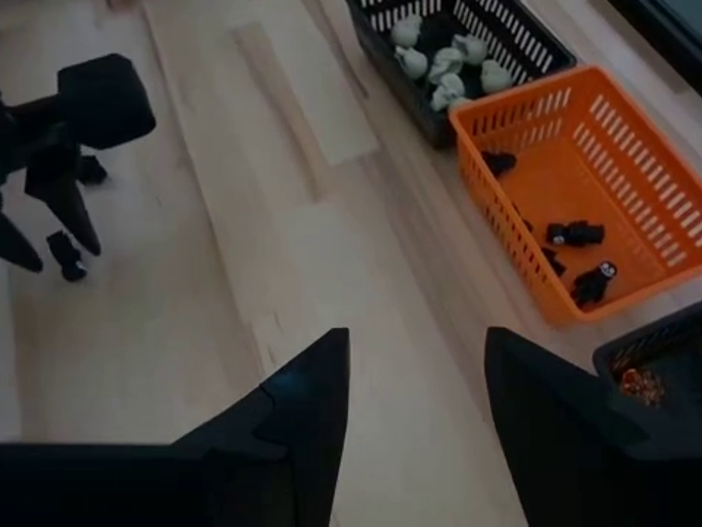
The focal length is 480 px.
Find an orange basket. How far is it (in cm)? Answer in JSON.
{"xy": [601, 173], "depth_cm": 33.3}
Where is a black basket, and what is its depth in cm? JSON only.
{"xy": [527, 49], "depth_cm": 35.1}
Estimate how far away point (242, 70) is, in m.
0.397
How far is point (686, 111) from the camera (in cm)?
37.0
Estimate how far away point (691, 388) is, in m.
0.276
